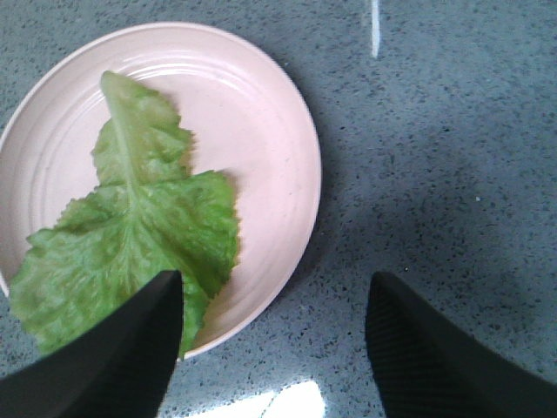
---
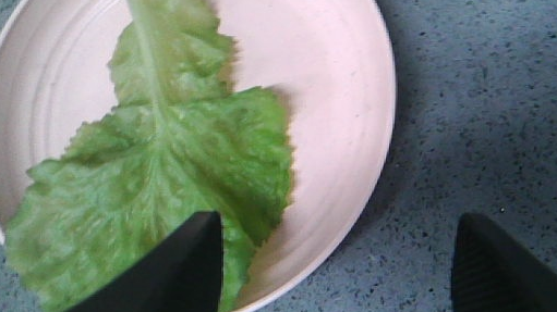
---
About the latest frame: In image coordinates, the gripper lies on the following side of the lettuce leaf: right.
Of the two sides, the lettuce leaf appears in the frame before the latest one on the left.
